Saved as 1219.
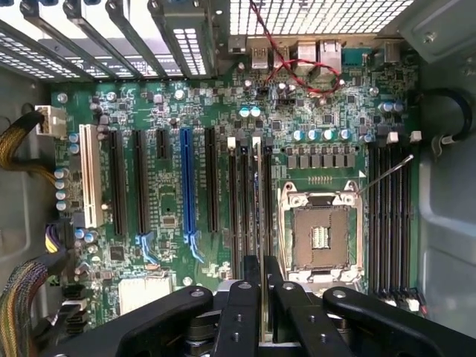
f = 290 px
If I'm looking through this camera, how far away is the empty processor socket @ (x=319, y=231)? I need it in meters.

0.263

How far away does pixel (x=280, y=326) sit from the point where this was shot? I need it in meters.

0.101

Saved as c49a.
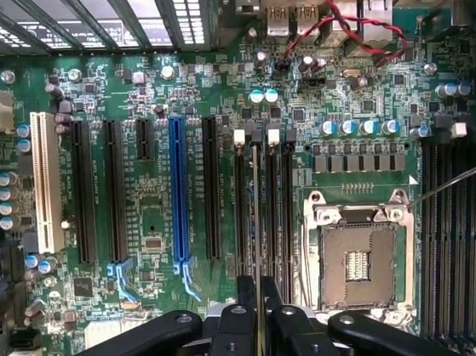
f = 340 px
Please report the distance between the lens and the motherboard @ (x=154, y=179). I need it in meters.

0.216

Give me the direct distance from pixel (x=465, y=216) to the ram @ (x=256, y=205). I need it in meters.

0.144

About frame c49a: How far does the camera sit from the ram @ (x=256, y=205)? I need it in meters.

0.210

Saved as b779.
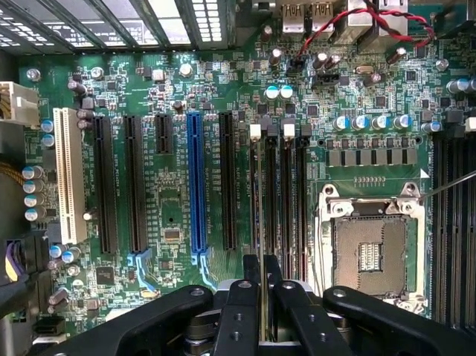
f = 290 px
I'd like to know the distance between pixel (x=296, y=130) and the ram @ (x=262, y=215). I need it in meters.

0.060

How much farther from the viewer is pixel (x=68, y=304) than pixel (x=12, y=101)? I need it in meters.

0.033

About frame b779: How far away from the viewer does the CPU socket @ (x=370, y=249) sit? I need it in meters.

0.200

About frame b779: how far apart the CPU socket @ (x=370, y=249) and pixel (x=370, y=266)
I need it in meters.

0.012

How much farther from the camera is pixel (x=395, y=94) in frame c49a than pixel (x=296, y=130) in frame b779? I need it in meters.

0.032

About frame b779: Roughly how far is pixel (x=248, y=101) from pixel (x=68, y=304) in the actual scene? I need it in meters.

0.187

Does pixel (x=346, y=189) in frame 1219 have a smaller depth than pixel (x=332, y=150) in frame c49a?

No.

